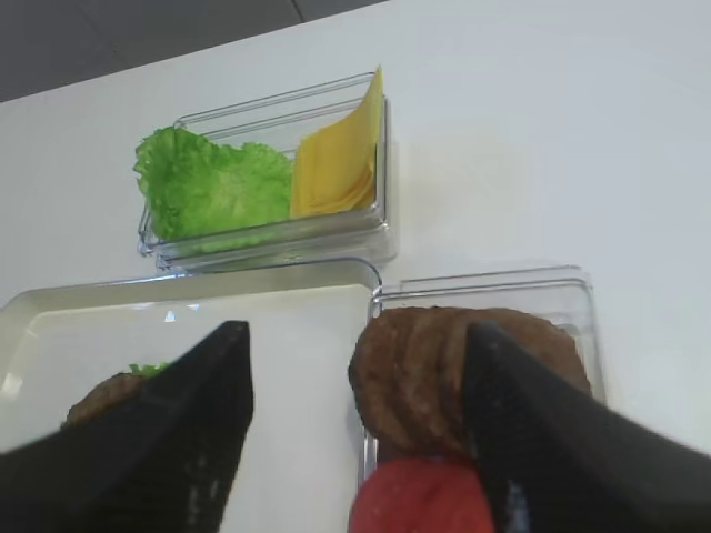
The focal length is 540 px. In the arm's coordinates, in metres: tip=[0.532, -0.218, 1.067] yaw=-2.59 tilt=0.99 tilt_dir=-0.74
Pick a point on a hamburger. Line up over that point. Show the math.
Hamburger: pixel (106, 393)
Going straight down, the gripper lands at: (518, 500)
Offset right in the picture ~ -0.263 m
Offset up in the picture ~ 0.074 m
Picture right, in the arm's axes = (cos(yaw), sin(yaw)) = (cos(-2.59), sin(-2.59)) = (-0.852, -0.524)
Picture up, in the arm's axes = (-sin(yaw), cos(yaw)) = (0.524, -0.852)
Move = offset right * picture right + offset up * picture up = -0.263 * (-0.852, -0.524) + 0.074 * (0.524, -0.852) = (0.263, 0.075) m
New position = tip + move = (0.532, -0.218) + (0.263, 0.075) = (0.795, -0.143) m
Length of the move = sqrt(0.263**2 + 0.075**2) = 0.273 m
Lined up already (within 0.02 m)? 0.273 >= 0.02, so no
